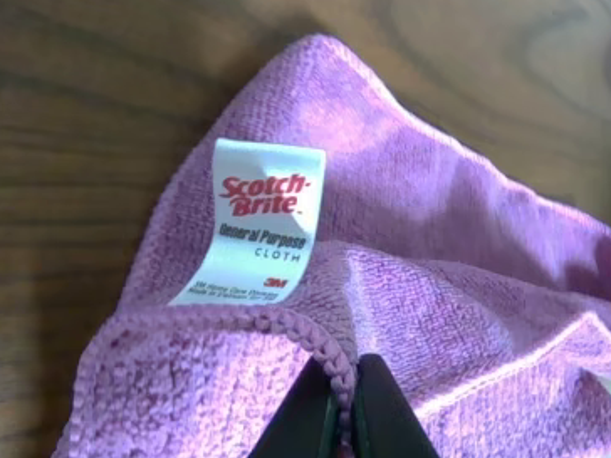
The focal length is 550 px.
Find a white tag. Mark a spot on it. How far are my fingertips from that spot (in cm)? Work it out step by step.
Where the fingertips would meet: pixel (336, 379), depth ≈ 9.5 cm
White tag: pixel (267, 175), depth ≈ 14.5 cm
Forward = object depth − fingertip depth = 14.5 − 9.5 = 5.0 cm
Right of the fingertips ≈ -1.9 cm
Down from the fingertips ≈ -3.7 cm
Distance = √(forward² + right² + down²) = √(5.0² + (-1.9)² + (-3.7)²) = 6.5 cm
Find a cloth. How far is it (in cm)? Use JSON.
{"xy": [465, 281], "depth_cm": 20.9}
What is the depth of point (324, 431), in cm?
6.7
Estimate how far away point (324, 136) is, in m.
0.17
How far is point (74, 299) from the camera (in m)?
0.12
